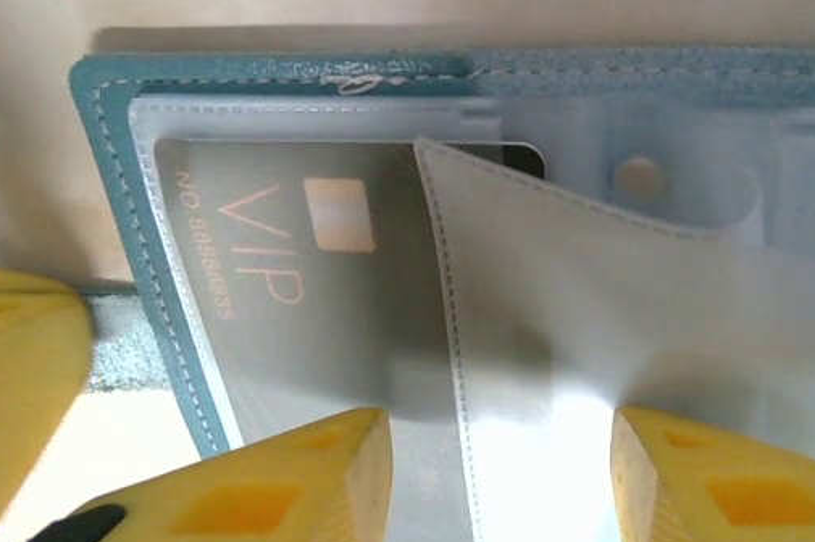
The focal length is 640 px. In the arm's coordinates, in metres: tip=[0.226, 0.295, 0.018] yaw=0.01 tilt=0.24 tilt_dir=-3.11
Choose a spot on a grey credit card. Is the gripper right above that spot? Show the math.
Grey credit card: pixel (291, 281)
Where the gripper would land: (508, 418)
Gap right in the image ≈ -0.033 m
Gap up in the image ≈ 0.020 m
Image right, in the arm's axes = (cos(yaw), sin(yaw)) = (cos(0.01), sin(0.01)) = (1.000, 0.010)
Image up, in the arm's axes = (-sin(yaw), cos(yaw)) = (-0.010, 1.000)
Move = gap right × image right + gap up × image up = -0.033 × (1.000, 0.010) + 0.020 × (-0.010, 1.000) = (-0.033, 0.020) m
Target = tip + move = (0.226, 0.295) + (-0.033, 0.020) = (0.193, 0.315) m
Distance to move = √((-0.033)² + 0.020²) = 0.039 m
Lined up (within 0.02 m)? 0.039 ≥ 0.02, so no
